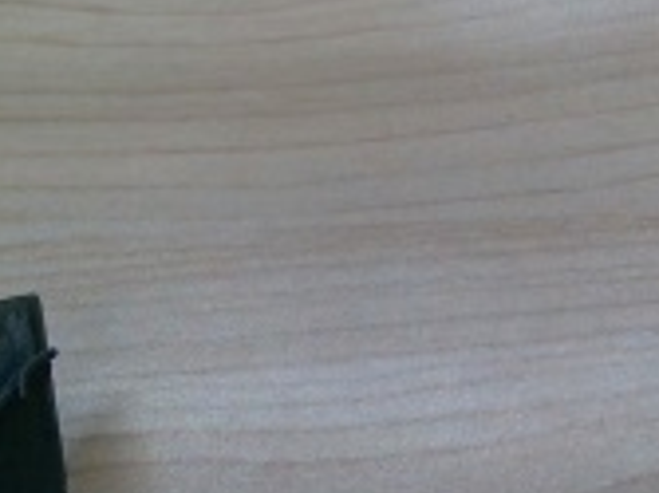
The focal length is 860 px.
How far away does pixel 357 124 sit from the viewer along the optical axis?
0.527 ft

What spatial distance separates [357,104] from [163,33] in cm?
4.3

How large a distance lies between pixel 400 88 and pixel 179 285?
56 millimetres

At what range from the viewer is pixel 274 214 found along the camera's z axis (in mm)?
153

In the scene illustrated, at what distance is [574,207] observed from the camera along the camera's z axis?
14.9 centimetres

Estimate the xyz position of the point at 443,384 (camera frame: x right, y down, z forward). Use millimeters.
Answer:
(18, 22, 135)

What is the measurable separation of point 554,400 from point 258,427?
1.84 inches

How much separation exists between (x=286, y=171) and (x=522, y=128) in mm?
44

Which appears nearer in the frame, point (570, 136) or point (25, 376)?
point (25, 376)

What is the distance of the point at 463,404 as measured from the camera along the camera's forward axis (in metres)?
0.133

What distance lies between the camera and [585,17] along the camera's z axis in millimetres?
169

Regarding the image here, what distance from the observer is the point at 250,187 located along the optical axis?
0.156 metres

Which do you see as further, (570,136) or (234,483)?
(570,136)

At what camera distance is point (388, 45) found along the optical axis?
0.170m

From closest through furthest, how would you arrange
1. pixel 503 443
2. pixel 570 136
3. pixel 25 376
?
pixel 25 376 → pixel 503 443 → pixel 570 136

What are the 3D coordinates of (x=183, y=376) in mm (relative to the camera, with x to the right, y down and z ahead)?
(-23, 21, 139)

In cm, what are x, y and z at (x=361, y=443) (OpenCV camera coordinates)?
(0.5, 3.1, 13.1)

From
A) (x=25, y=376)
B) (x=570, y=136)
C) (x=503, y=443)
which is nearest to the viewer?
(x=25, y=376)

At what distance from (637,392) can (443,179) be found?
50 mm

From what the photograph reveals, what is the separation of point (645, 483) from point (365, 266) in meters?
0.057

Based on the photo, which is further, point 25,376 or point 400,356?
point 400,356

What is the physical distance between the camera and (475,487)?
0.126m

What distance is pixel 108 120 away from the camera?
16.6 cm
